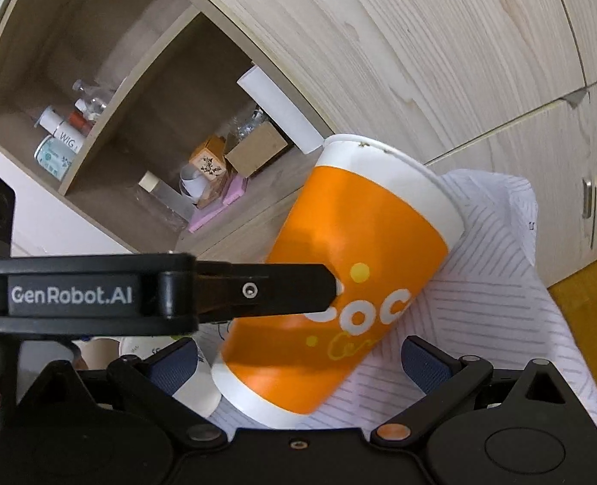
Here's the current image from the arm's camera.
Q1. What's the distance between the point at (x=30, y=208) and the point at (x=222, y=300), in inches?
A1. My estimate is 53.4 in.

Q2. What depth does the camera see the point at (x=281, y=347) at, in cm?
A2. That's 12.8 cm.

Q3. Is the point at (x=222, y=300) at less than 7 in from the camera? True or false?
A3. true

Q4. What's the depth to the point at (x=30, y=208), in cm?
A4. 94.5 cm or so.

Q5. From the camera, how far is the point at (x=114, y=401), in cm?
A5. 7.3 cm, roughly.

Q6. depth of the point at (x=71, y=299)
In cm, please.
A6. Close to 6.7 cm.

